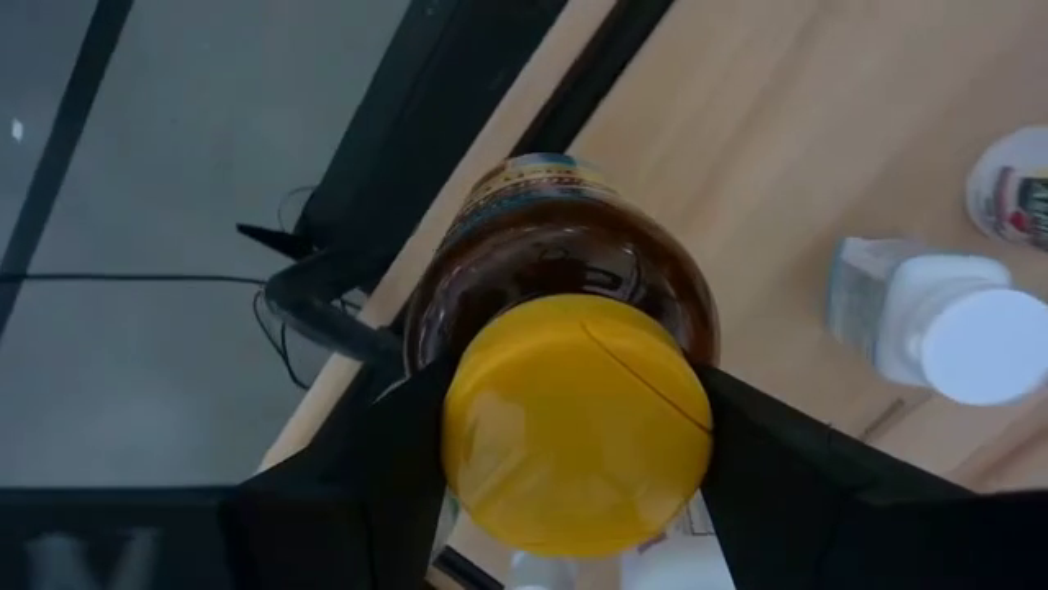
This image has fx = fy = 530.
Q: For someone facing the camera, would it be right to tell them the small white bottle at x=926, y=308 is on their right compared to the yellow cap at x=577, y=449?
A: No
Q: Towing the small white bottle at x=926, y=308 and the yellow cap at x=577, y=449 away from the lens together, is the yellow cap at x=577, y=449 the trailing one?
A: Yes
Q: Which side of the yellow cap at x=577, y=449, right or left, should a spoon go if it must sit between the yellow cap at x=577, y=449 and the small white bottle at x=926, y=308 in the picture?
A: Right
Q: In photo terms, if a rope tied to the white cap at x=980, y=346 is pulled leftwards, does the white cap at x=980, y=346 move away from the centre or toward the centre?
A: Toward the centre
Q: To crop the small white bottle at x=926, y=308 out of the photo while keeping the yellow cap at x=577, y=449, which edge should you trim from: top or bottom?
A: Top
